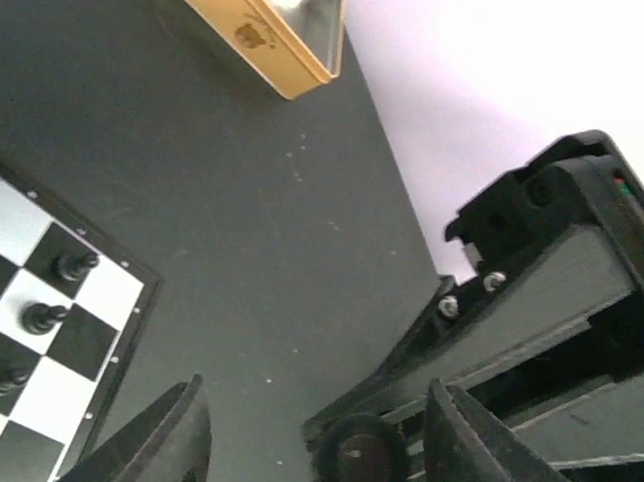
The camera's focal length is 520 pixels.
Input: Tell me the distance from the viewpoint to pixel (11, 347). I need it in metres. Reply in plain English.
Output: In camera coordinates, pixel (11, 347) has a depth of 0.239 metres.
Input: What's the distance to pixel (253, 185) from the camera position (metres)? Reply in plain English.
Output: Pixel (253, 185) has a depth from the camera of 0.449 metres.
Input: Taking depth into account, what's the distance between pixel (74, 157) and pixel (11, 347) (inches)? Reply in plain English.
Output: As the crow flies, pixel (74, 157) to pixel (11, 347) is 4.8 inches.
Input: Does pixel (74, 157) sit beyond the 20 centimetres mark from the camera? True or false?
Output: true
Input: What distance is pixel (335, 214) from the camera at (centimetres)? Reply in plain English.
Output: Looking through the camera, pixel (335, 214) is about 55.5 centimetres away.
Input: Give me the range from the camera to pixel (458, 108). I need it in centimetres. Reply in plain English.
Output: Looking through the camera, pixel (458, 108) is about 72.3 centimetres away.
